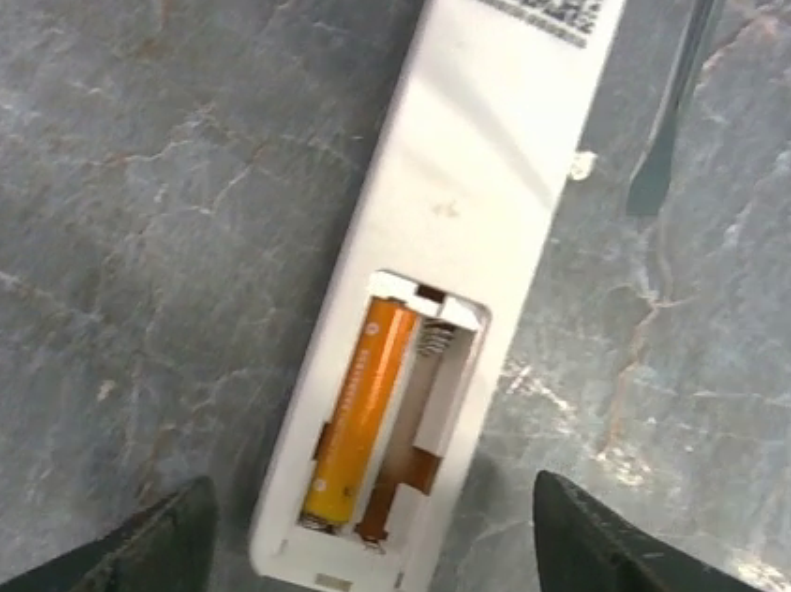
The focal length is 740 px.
Prompt: is it lined up with the screwdriver at 653,177 within 5 centimetres or not
Return a boolean.
Response: False

Prompt: Is the screwdriver at 653,177 beyond where the jaws end up after a 2.8 centimetres advance along their pointing direction? Return a boolean.
Response: True

